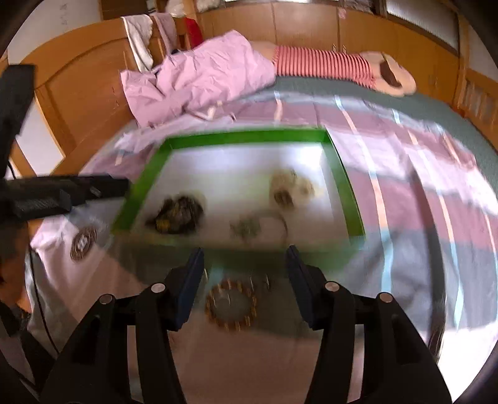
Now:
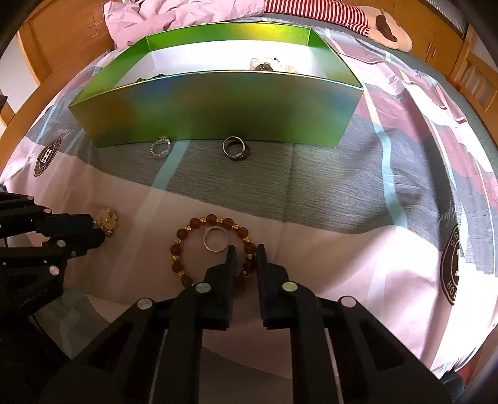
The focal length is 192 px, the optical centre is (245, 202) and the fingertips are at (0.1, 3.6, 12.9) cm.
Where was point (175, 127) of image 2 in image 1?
[210, 262]
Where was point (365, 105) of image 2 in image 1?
[375, 207]
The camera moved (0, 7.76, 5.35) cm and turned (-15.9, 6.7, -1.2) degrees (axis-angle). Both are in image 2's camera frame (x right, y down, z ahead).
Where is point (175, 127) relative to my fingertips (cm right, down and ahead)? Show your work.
In image 1: (210, 262)
Lens distortion: too large to triangulate
Estimated depth ≈ 15.6 cm
Right of the camera ≈ -6.4 cm
Down from the camera ≈ -6.8 cm
Offset = (right, down, depth) − fingertips = (-6.4, -6.8, 15.6) − (0.1, 3.6, 12.9) = (-6.5, -10.4, 2.7) cm
Between the fingers? no
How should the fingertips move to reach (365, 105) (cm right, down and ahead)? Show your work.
In image 1: (375, 207)
Lens distortion: too large to triangulate
Estimated depth ≈ 20.3 cm
Right of the camera ≈ 16.7 cm
Down from the camera ≈ -13.6 cm
Offset = (right, down, depth) − fingertips = (16.7, -13.6, 20.3) − (0.1, 3.6, 12.9) = (16.6, -17.2, 7.4) cm
Between the fingers? no
